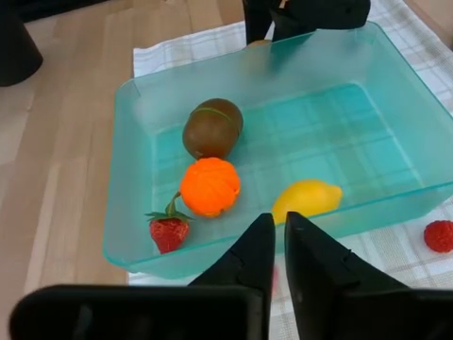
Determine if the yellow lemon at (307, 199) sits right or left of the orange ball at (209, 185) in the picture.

right

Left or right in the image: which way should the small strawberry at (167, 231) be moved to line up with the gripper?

right

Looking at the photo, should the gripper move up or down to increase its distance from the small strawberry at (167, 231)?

up

